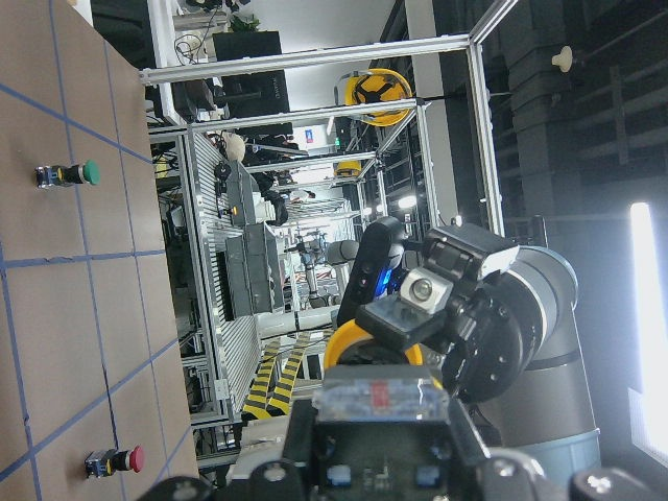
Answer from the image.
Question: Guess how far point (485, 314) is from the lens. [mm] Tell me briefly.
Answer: It's roughly 250 mm from the lens.

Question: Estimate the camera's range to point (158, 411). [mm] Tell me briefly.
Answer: Around 1091 mm.

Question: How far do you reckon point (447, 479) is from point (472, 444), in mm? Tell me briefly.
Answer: Roughly 12 mm.

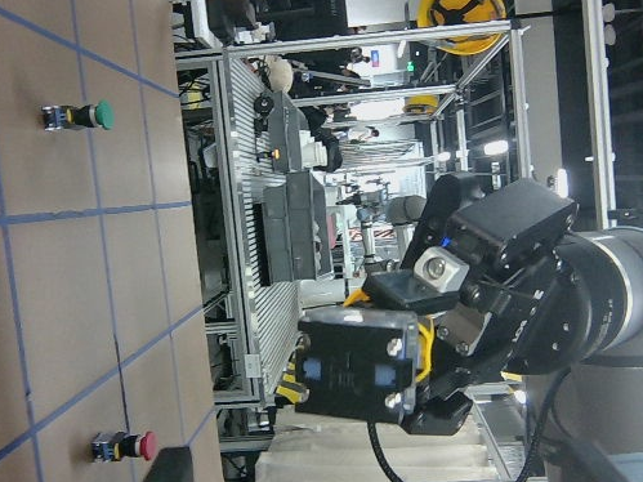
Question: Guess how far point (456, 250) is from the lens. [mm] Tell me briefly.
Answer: It's roughly 323 mm from the lens.

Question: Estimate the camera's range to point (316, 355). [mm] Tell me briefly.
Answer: Around 285 mm.

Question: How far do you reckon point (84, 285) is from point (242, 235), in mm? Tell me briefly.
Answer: Roughly 1178 mm.

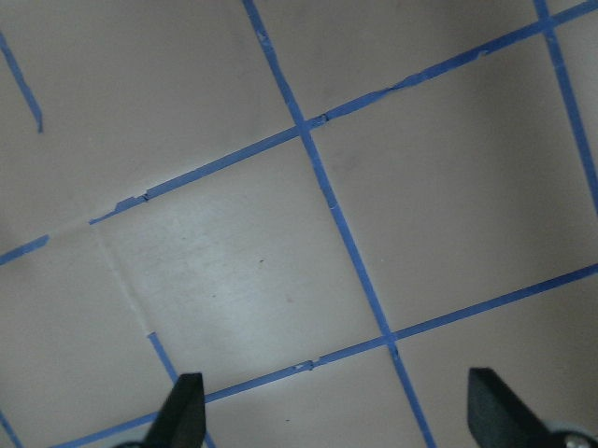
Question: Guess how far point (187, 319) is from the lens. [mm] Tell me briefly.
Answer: It's roughly 484 mm from the lens.

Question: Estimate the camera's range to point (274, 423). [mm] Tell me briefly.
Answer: Around 507 mm.

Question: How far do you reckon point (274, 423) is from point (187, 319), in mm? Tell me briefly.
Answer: Roughly 160 mm.

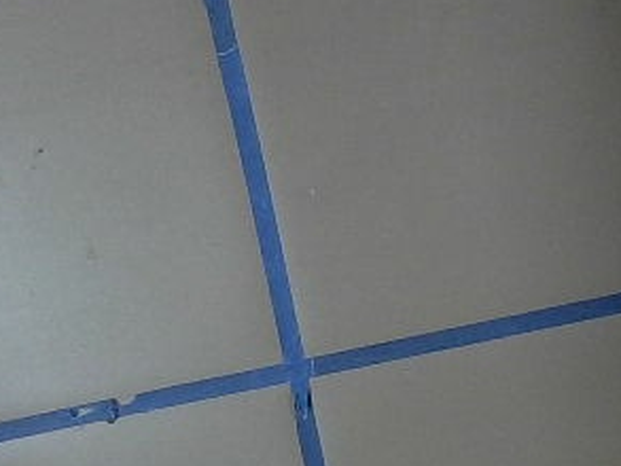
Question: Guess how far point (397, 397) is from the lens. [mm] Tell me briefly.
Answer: It's roughly 484 mm from the lens.

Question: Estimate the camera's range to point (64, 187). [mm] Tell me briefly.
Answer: Around 448 mm.

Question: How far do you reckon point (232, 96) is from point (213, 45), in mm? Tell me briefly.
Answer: Roughly 24 mm.

